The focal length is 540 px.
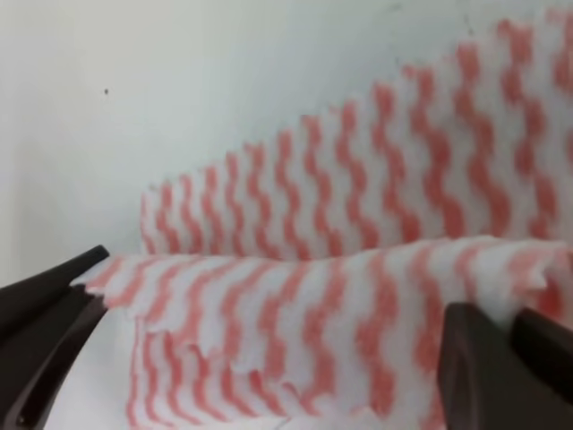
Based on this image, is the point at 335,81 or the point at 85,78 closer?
the point at 335,81

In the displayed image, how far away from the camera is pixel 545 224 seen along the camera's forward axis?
0.15m

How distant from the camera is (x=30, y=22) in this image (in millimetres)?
348

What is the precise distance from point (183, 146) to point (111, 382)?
0.12 meters

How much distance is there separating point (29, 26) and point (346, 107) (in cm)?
25.2

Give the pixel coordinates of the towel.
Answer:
(358, 305)

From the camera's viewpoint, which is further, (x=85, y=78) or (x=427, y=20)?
(x=85, y=78)

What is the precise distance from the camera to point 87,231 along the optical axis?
0.30m

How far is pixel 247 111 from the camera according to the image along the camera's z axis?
0.23m

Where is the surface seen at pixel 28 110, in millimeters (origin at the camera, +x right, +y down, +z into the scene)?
(-156, -76, 346)

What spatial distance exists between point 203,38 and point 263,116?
5.5cm

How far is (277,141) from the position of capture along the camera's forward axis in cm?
21.6

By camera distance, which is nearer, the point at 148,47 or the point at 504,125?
the point at 504,125

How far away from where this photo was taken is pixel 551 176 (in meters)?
0.15

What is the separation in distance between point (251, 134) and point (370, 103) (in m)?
0.06

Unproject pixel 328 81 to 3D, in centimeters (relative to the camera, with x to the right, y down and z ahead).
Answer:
(1.9, -5.6, 20.4)

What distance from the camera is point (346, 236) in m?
0.19

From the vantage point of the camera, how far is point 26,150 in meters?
0.34
